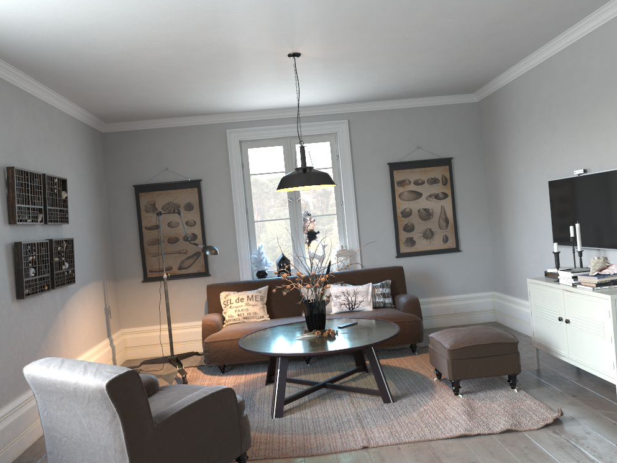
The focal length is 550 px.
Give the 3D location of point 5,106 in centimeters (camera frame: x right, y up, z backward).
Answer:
(-224, 92, -406)

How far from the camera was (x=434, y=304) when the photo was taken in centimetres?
661

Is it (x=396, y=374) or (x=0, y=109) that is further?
(x=396, y=374)

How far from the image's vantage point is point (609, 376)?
3551 mm

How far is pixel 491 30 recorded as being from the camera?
14.0 ft

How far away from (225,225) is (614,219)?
4026 mm

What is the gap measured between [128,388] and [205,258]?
13.1 ft

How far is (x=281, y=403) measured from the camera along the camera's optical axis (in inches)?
157

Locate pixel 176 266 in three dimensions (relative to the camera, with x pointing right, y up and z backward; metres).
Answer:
(-1.54, -0.41, -6.42)

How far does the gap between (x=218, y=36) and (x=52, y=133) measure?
203 cm

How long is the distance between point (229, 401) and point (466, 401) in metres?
1.82

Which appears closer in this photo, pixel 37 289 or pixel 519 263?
pixel 37 289

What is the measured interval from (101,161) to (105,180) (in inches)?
8.6

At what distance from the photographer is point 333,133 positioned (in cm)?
661

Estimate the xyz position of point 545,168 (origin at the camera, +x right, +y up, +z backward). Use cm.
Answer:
(222, 59, -516)

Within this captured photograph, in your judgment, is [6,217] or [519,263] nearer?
[6,217]

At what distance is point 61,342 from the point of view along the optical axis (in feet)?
15.4

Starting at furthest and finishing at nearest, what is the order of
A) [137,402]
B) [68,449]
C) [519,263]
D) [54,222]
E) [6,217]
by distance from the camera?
[519,263] → [54,222] → [6,217] → [68,449] → [137,402]

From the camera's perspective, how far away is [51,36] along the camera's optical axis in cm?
355

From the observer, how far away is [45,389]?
277 centimetres

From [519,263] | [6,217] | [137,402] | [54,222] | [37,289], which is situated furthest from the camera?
[519,263]

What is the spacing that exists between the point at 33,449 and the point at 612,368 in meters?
3.89

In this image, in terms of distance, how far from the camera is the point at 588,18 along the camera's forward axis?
164 inches
